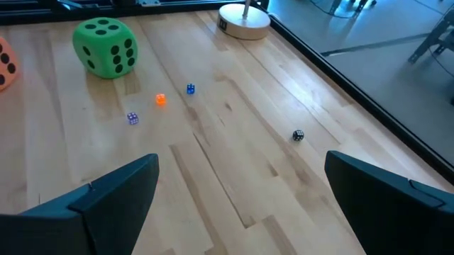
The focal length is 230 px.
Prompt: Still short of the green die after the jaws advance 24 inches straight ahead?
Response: no

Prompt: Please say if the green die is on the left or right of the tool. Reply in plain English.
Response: The green die? left.

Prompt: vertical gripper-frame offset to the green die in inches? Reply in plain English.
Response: Offset is 1.8 inches up.

